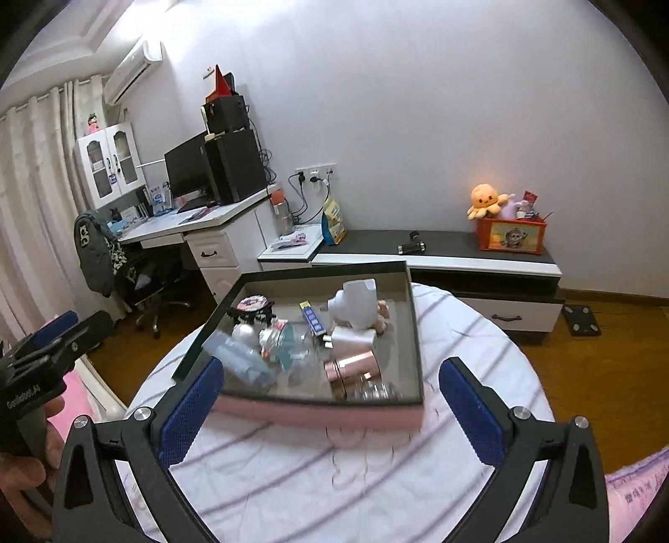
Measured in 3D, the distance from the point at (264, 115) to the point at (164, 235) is 90cm.
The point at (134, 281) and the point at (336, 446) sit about 186cm from each other.
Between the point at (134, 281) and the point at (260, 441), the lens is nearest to the point at (260, 441).
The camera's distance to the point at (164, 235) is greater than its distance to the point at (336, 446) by 103cm.
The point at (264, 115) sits 121cm from the camera.
